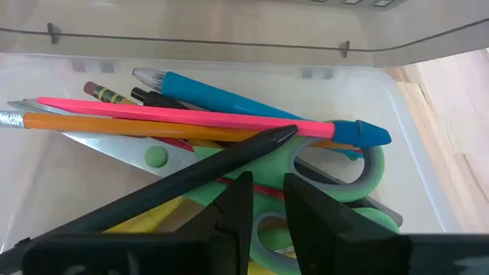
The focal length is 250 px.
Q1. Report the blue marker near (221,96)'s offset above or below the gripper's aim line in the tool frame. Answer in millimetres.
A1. up by 31 millimetres

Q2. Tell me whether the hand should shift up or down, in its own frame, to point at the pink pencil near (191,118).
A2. up

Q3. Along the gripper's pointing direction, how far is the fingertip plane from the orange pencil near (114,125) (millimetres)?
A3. 12 millimetres

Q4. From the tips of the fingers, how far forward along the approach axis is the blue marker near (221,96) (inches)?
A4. 1.3 inches

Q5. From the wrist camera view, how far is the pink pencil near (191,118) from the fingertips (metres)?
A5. 0.046 metres

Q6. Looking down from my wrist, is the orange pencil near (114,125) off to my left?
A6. yes

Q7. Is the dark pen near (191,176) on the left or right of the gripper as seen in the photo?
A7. left

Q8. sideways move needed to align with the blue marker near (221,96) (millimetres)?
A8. left by 23 millimetres

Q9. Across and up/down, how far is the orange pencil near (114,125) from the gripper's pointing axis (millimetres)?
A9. left by 70 millimetres / up by 22 millimetres

